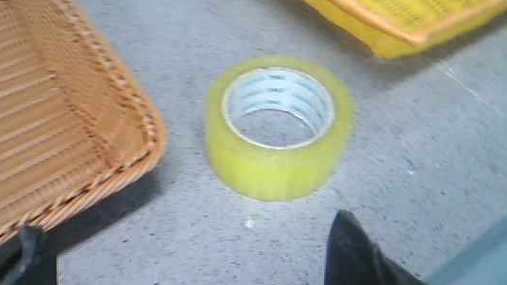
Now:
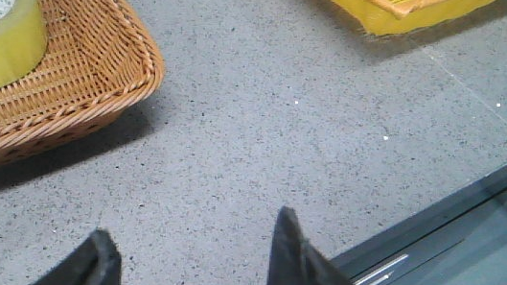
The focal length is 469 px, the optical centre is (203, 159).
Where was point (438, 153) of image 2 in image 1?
[470, 185]
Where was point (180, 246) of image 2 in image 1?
out of view
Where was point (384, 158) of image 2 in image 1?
[413, 196]
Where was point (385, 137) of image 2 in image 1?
[410, 172]
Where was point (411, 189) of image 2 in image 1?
[446, 229]
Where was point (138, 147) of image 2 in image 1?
[145, 214]
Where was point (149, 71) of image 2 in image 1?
[151, 139]
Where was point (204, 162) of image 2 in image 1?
[219, 224]
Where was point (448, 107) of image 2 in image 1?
[473, 130]
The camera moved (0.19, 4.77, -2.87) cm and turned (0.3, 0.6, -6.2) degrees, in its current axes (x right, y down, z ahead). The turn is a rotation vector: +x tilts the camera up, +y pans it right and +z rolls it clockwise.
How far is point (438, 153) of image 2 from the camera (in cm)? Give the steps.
In image 1: (470, 185)
Lens distortion: small
With the camera's turn undone = (470, 185) rotated by (-0.3, -0.6, 6.2) degrees = (459, 216)
Disparity in y = 216 - 153 = 63 px
Pixels from centre = 216 - 159 = 57 px
Depth = (focal length * move down - pixels from centre * move ahead) / disparity = (469 * 4.77 - 57 * (-2.87)) / 63 = (2237.13 - (-163.59)) / 63 = 2400.72 / 63 = 38.1 cm
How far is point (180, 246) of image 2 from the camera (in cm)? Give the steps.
In image 1: out of view, so can't triangulate
Depth ≈ 33.1 cm
